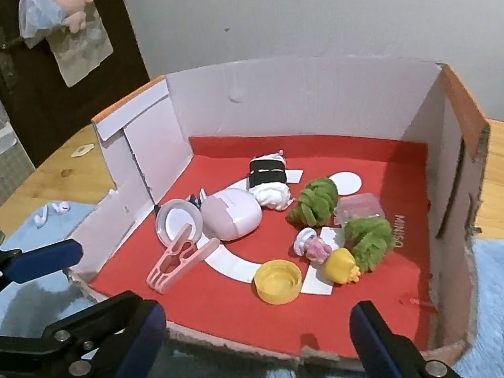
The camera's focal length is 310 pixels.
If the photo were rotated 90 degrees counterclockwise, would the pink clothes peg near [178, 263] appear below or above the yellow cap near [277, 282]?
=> Below
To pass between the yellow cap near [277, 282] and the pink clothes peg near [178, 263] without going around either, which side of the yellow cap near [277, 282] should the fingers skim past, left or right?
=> Left
